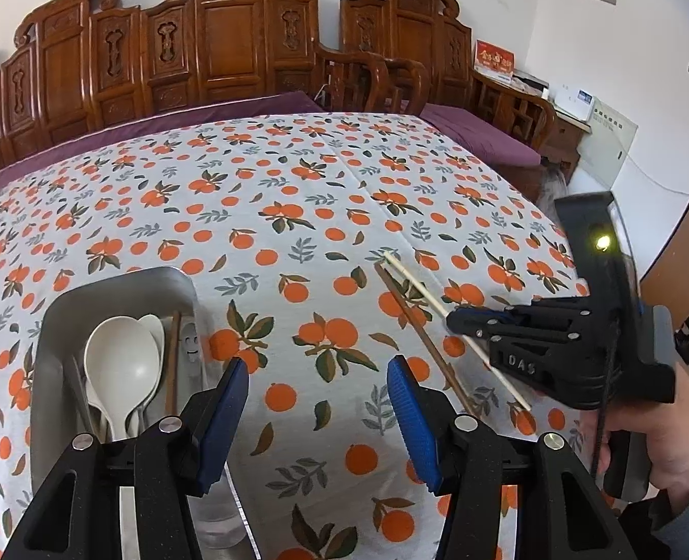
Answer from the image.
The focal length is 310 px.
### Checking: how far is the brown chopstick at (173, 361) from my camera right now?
That's 7.6 inches.

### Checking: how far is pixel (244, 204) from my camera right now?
That's 13.5 inches.

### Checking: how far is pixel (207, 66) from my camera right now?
That's 35.6 inches.

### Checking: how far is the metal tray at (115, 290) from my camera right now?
That's 7.2 inches.

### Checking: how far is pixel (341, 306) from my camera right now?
That's 10.2 inches.

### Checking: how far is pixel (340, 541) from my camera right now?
That's 5.3 inches.

